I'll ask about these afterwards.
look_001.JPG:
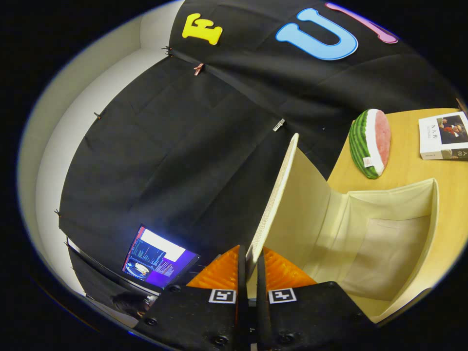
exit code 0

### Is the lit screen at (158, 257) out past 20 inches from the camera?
Yes.

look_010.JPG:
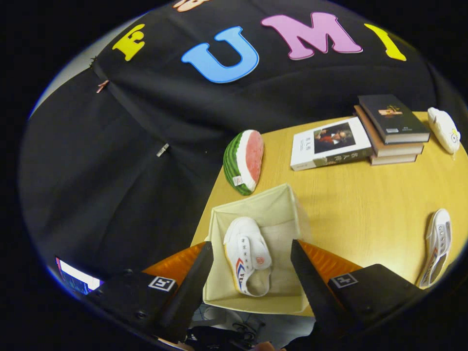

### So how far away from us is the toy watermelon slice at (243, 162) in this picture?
21.7 inches.

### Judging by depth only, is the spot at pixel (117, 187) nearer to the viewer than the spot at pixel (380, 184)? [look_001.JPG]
No.

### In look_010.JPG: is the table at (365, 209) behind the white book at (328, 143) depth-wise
No.

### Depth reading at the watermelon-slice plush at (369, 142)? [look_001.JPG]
13.6 inches.

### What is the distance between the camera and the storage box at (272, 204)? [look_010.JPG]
13.0 inches.

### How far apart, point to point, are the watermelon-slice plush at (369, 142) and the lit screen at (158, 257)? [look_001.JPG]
44.2 inches.

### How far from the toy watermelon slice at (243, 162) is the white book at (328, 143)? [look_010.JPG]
11.7 inches.

